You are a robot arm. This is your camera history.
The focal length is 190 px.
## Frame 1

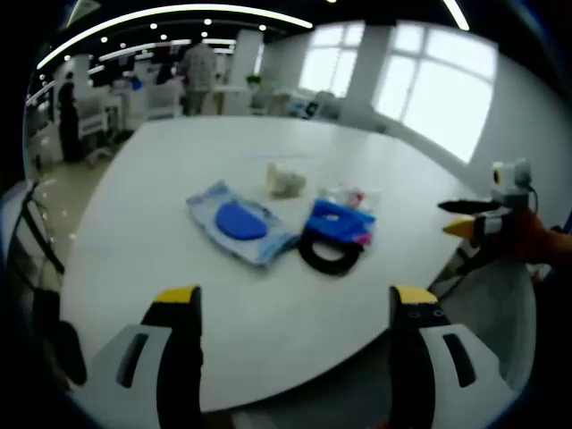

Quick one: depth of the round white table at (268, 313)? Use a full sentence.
From where the picture was taken, the round white table at (268, 313) is about 22.2 cm away.
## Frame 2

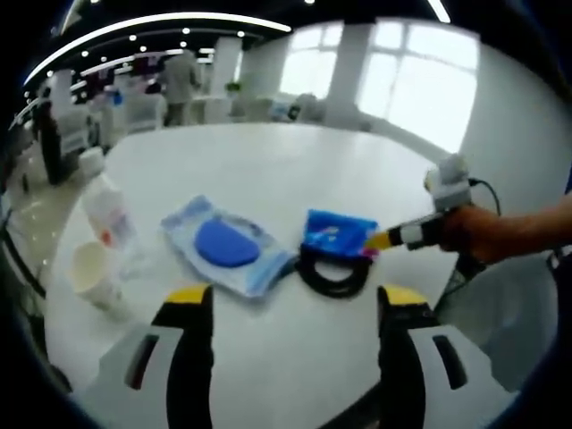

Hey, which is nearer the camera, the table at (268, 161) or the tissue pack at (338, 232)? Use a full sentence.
For the table at (268, 161) versus the tissue pack at (338, 232), closer to the camera is the tissue pack.
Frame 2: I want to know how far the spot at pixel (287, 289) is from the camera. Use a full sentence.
Looking through the camera, the spot at pixel (287, 289) is about 23.6 cm away.
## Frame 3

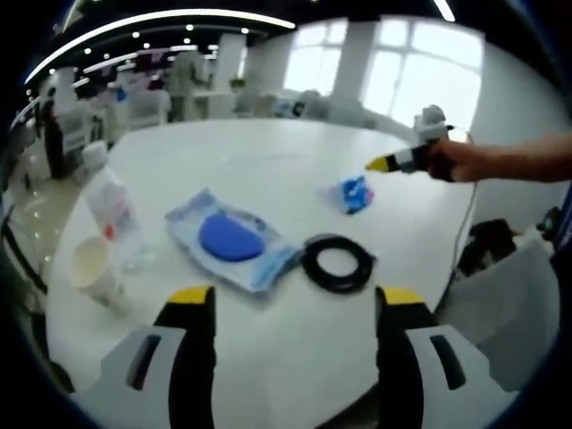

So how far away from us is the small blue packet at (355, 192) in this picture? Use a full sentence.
From the viewpoint of this photo, the small blue packet at (355, 192) is 39.8 cm away.
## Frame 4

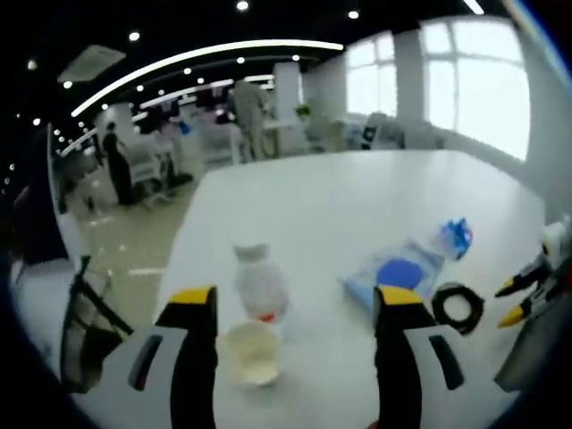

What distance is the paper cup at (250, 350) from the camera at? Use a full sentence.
In this image, the depth of the paper cup at (250, 350) is roughly 15.1 cm.
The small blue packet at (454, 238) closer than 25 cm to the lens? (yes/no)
No
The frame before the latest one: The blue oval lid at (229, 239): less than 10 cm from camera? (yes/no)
No
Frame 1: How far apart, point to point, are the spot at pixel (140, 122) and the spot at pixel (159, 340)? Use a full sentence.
A straight line from the spot at pixel (140, 122) to the spot at pixel (159, 340) would be 368.7 cm long.
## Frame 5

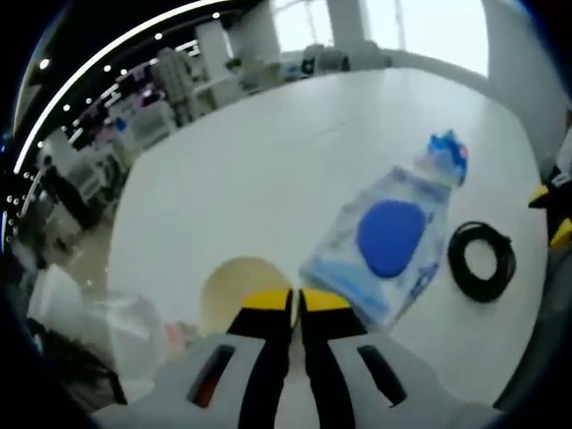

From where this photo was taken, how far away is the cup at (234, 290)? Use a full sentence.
Relative to the camera, the cup at (234, 290) sits at a depth of 10.6 cm.
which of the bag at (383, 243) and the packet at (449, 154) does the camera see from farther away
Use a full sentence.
Depth comparison of the bag at (383, 243) and the packet at (449, 154): the farther is the packet.
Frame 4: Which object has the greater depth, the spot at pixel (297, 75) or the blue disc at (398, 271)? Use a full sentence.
Comparing how far the spot at pixel (297, 75) and the blue disc at (398, 271) are from the camera, the farther is the spot at pixel (297, 75).
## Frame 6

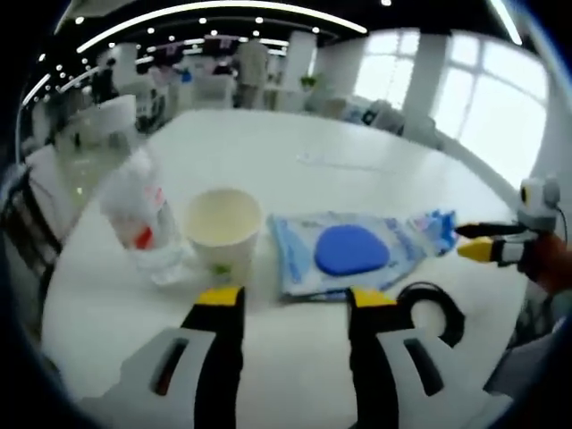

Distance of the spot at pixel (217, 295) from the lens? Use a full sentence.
The distance from the camera to the spot at pixel (217, 295) is 9.3 cm.
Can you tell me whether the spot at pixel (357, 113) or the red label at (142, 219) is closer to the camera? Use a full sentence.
Of the spot at pixel (357, 113) and the red label at (142, 219), nearest the camera position is the red label at (142, 219).
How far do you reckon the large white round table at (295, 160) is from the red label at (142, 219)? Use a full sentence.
The Euclidean distance from the large white round table at (295, 160) to the red label at (142, 219) measures 36.7 cm.
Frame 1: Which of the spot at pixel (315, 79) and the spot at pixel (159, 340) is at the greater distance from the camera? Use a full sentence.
Comparing how far the spot at pixel (315, 79) and the spot at pixel (159, 340) are from the camera, the farther is the spot at pixel (315, 79).
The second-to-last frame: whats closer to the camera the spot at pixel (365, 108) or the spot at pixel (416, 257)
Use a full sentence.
For the spot at pixel (365, 108) versus the spot at pixel (416, 257), closer to the camera is the spot at pixel (416, 257).
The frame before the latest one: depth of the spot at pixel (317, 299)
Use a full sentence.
The spot at pixel (317, 299) appears at a camera distance of 9.8 cm.
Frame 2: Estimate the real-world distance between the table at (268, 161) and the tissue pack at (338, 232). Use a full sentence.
A straight line from the table at (268, 161) to the tissue pack at (338, 232) would be 36.4 cm long.
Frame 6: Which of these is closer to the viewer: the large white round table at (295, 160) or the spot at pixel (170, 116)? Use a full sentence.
The large white round table at (295, 160) and the spot at pixel (170, 116) differ in depth, and the closer of them is the large white round table at (295, 160).
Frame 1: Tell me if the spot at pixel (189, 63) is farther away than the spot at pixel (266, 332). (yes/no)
Yes
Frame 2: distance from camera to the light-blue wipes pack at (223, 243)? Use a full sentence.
The camera sees the light-blue wipes pack at (223, 243) at a depth of 26.2 cm.
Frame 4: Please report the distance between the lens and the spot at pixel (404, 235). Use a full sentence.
The photo places the spot at pixel (404, 235) at a depth of 40.3 cm.
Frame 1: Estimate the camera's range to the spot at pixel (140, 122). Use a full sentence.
Along the camera's viewing axis, the spot at pixel (140, 122) is 225.0 cm out.
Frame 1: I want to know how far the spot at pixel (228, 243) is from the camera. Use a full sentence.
Along the camera's viewing axis, the spot at pixel (228, 243) is 28.2 cm out.
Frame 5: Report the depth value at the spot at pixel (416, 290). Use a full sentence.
The spot at pixel (416, 290) sits 14.8 cm from the camera.
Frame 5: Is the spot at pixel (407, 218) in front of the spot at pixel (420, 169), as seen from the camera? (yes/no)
Yes
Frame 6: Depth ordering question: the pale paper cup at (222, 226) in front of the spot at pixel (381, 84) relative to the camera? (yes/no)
Yes
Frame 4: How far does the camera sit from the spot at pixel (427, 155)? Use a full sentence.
The camera sees the spot at pixel (427, 155) at a depth of 114.6 cm.
